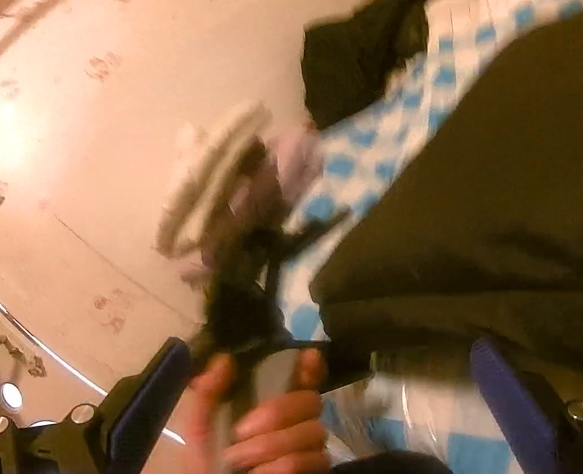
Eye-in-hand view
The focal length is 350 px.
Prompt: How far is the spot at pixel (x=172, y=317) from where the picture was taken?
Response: 884 mm

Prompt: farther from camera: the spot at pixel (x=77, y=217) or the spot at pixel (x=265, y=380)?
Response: the spot at pixel (x=77, y=217)

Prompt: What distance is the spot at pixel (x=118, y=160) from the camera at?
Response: 905 mm

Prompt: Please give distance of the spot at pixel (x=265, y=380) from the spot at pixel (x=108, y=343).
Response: 790 mm

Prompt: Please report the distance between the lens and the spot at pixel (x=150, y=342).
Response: 854 mm

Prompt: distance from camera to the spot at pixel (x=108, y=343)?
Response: 815 mm

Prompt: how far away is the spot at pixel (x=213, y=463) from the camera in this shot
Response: 180 mm

